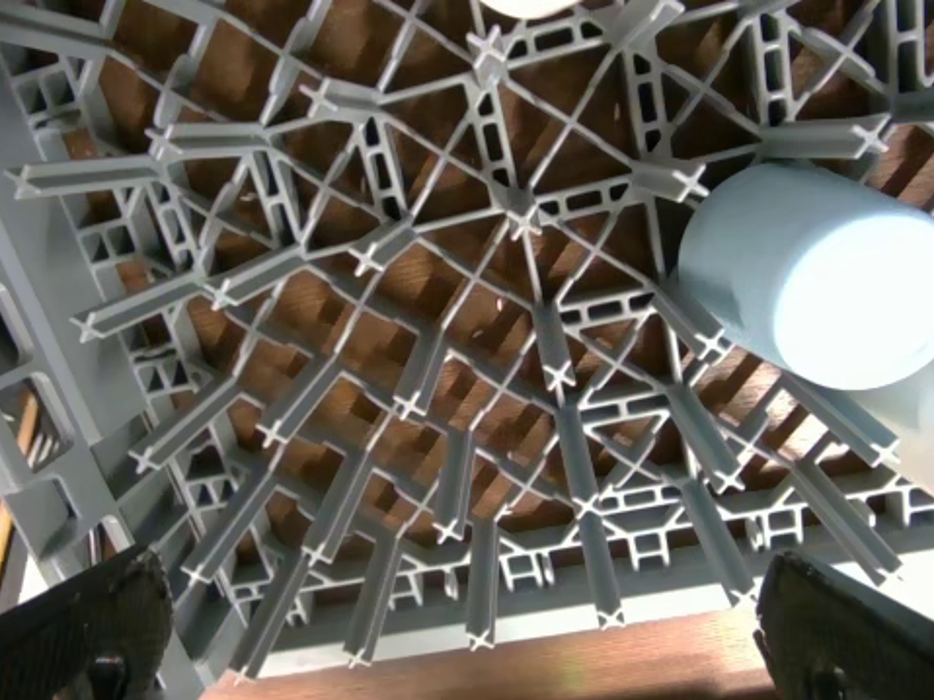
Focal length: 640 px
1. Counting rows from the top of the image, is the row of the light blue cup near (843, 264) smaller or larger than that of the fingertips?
smaller
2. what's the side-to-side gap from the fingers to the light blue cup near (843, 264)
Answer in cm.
right: 10.8 centimetres
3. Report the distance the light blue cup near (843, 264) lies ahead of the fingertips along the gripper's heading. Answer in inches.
4.1 inches
